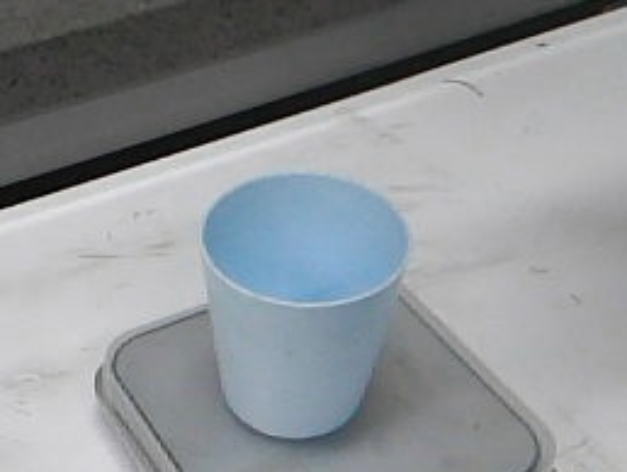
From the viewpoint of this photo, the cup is 18 in away.
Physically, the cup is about 4 in in length.
